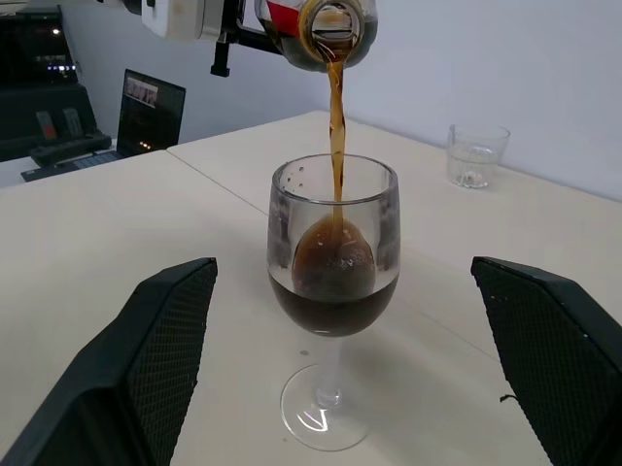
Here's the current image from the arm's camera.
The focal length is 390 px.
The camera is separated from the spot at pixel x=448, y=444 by 24 centimetres.
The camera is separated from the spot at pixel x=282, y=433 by 24 centimetres.
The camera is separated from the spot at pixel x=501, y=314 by 9 centimetres.
